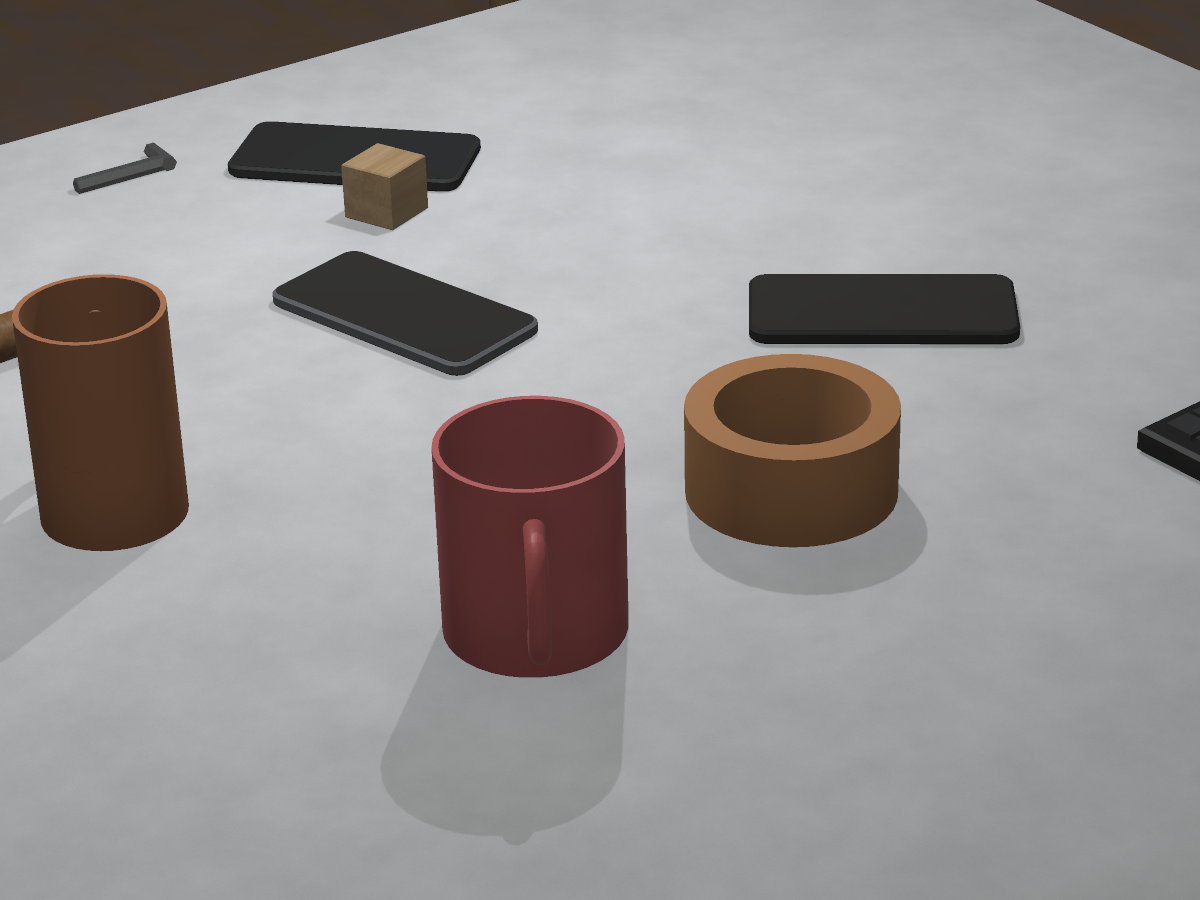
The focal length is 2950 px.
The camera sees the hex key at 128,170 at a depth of 177 cm.
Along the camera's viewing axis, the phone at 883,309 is 159 cm out.
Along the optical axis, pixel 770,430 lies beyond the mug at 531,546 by 22 cm.
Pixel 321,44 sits 368 cm from the camera.
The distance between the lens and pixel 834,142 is 180 cm.
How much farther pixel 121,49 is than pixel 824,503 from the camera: 229 cm.
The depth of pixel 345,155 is 178 cm.
